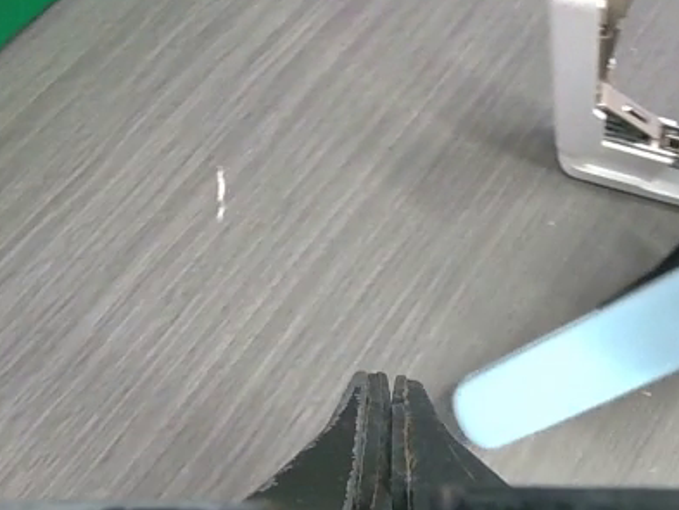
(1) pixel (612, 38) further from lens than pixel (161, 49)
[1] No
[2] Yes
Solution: 1
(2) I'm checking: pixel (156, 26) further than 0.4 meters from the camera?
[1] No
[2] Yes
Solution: 1
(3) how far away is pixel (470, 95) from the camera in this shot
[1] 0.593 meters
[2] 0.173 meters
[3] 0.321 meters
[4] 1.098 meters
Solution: 3
